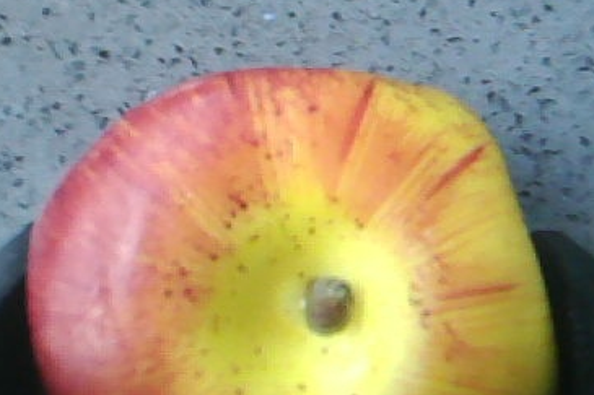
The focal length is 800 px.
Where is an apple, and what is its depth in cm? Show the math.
Pixel: (287, 293)
Edge pixels: (28, 284), (541, 284)
Size in pixels = 541 - 28 = 513 px
Real size ~ 5.8 cm
Distance from the camera = focal length * real size / size in pixels = 800 * 5.8 / 513 = 9.0 cm
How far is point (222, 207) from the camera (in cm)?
9.1
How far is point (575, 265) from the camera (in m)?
0.100
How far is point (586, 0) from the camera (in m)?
0.167
